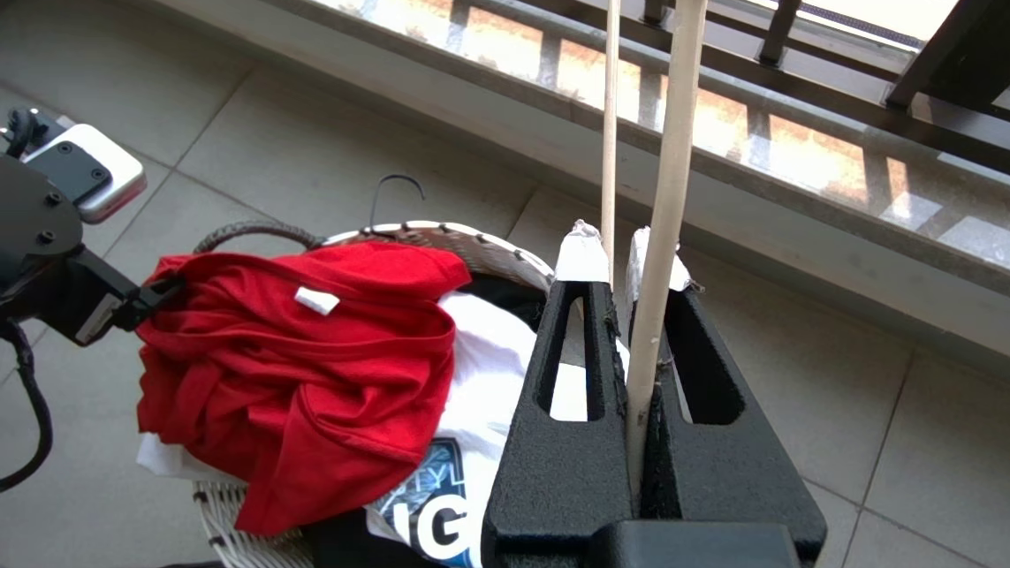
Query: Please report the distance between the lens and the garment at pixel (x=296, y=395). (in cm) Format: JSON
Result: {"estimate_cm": 43}
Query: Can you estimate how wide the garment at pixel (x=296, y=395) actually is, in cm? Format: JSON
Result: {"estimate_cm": 23}
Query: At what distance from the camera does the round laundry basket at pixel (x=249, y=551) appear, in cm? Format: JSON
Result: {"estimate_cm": 47}
